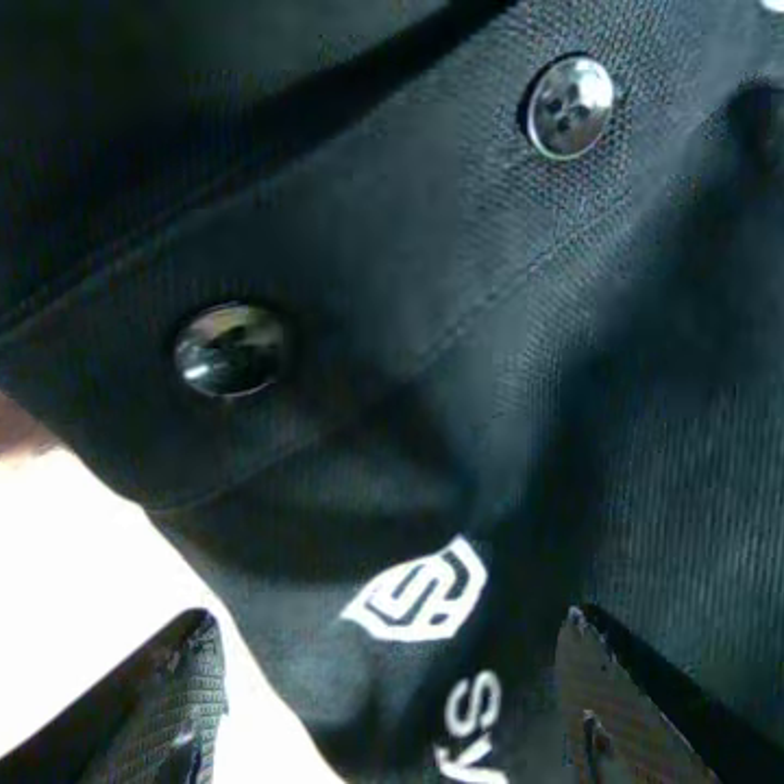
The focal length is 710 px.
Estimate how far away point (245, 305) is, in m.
0.08
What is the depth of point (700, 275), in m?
0.11
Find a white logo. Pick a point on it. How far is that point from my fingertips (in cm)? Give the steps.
Where the fingertips would meet: pixel (385, 643), depth ≈ 9.5 cm
White logo: pixel (421, 589), depth ≈ 10.2 cm
Ahead = object depth - fingertip depth = 10.2 - 9.5 = 0.7 cm
Right of the fingertips ≈ 0.5 cm
Down from the fingertips ≈ -0.6 cm
Distance = √(ahead² + right² + down²) = √(0.7² + 0.5² + (-0.6)²) = 1.0 cm
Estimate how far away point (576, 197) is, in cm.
9.1
